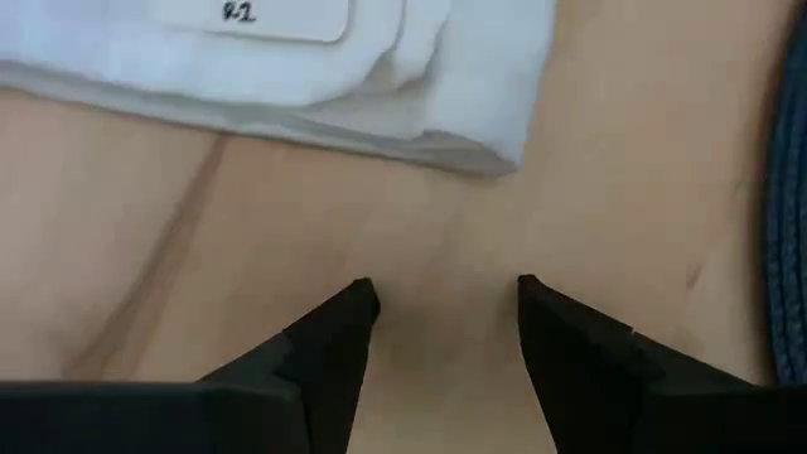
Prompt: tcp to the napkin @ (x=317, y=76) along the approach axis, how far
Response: approximately 0.3 in

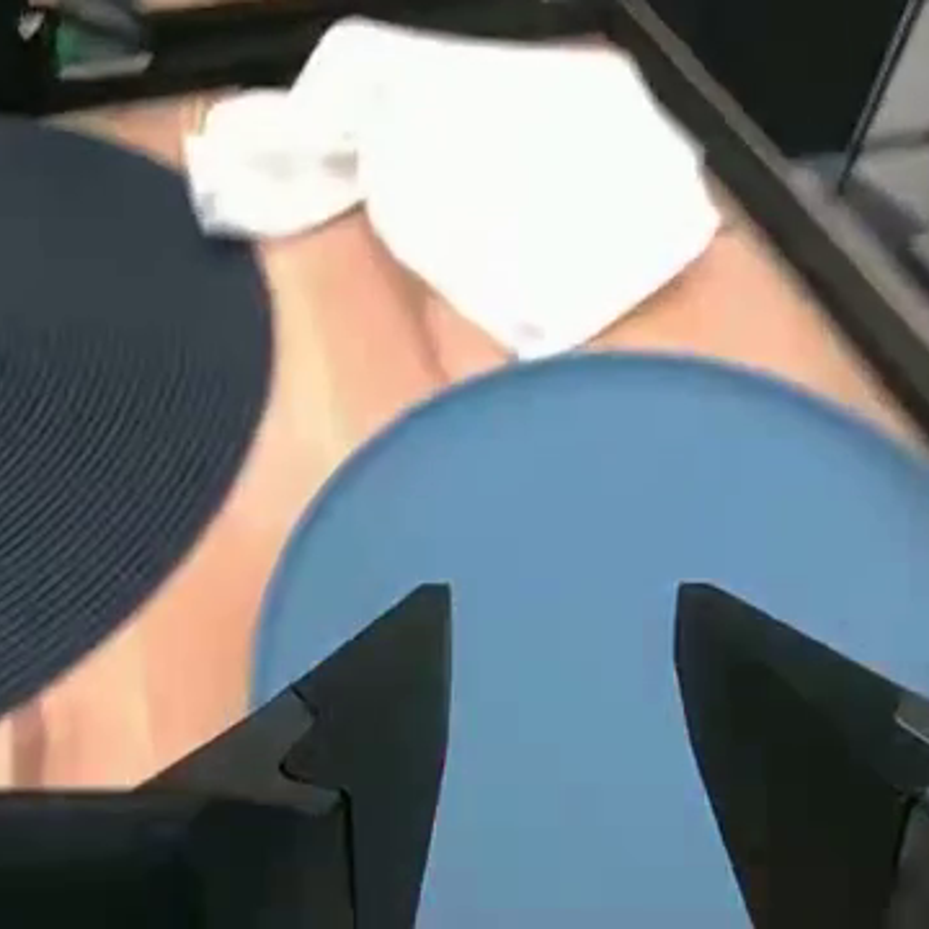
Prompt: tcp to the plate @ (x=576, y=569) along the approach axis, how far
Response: approximately 7.1 in

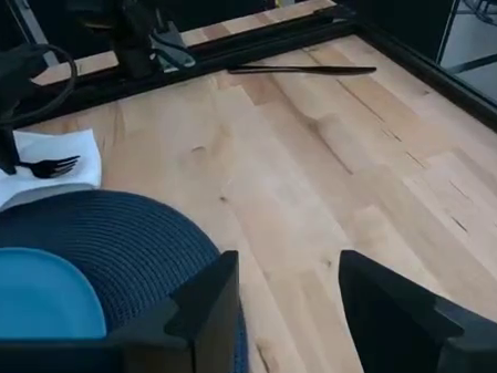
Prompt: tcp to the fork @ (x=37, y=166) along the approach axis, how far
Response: approximately 13.1 in

